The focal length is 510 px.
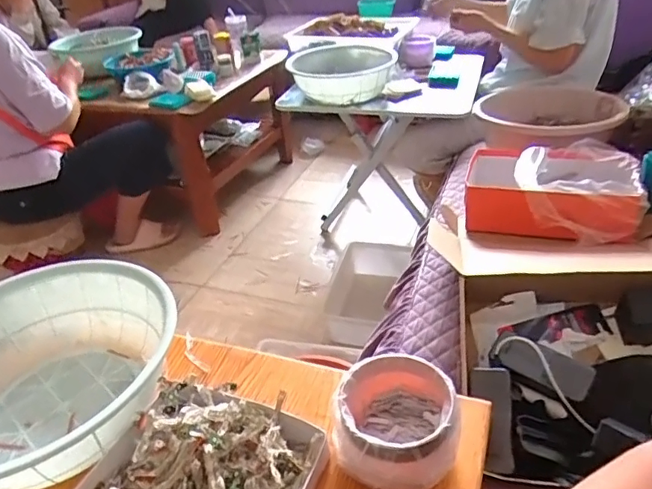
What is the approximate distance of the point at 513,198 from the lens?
38.71 inches

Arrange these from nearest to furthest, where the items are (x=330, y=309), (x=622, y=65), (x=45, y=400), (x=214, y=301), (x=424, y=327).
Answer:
(x=45, y=400) → (x=424, y=327) → (x=330, y=309) → (x=214, y=301) → (x=622, y=65)

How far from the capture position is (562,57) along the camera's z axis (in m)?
1.628

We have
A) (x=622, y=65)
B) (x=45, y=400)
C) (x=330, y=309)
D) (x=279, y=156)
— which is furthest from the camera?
(x=279, y=156)

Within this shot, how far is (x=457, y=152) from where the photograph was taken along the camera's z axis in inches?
64.03

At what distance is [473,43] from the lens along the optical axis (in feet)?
7.841

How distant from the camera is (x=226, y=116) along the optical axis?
2254mm

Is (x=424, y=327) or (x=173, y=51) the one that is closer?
(x=424, y=327)

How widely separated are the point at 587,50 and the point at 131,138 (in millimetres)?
1544

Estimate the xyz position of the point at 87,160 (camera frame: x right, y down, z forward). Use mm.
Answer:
(-848, -300, 1830)

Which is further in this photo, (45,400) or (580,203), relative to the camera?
(580,203)

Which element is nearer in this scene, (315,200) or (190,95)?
(190,95)

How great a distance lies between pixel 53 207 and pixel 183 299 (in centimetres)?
51.8

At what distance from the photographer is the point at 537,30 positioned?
1.519 metres

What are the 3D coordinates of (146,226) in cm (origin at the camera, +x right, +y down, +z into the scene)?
(-68.9, -7.1, 197.7)

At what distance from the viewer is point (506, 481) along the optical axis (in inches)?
24.35

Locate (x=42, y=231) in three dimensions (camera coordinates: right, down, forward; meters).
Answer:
(-0.931, -0.043, 1.686)

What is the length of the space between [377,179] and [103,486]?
1607 millimetres

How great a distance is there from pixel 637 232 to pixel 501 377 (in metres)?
0.497

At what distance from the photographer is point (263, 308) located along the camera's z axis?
1661mm

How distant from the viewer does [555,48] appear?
155.1cm

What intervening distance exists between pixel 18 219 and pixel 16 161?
0.208m

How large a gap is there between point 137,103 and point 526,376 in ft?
4.930
